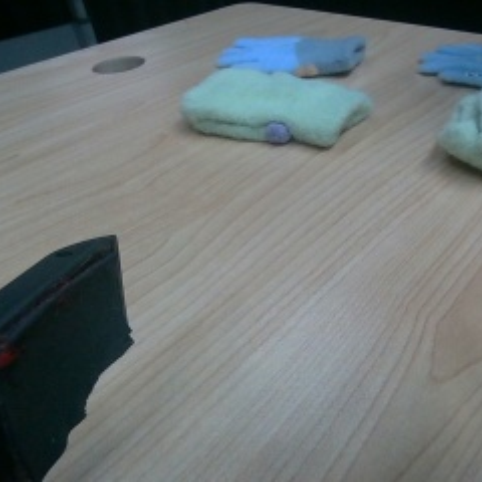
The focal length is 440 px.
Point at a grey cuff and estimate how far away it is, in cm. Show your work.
Pixel: (332, 55)
Edge pixels: (298, 58), (362, 53)
Size in the image = sqrt((362 - 298)^2 + (58 - 53)^2) = 64 px
True size: about 5.3 cm
Distance = focal length * true size / size in the image = 440 * 5.3 / 64 = 36.4 cm
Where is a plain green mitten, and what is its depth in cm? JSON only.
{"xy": [278, 103], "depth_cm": 27.1}
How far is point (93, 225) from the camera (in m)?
0.21
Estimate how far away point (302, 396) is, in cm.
13.8
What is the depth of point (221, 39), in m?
0.46
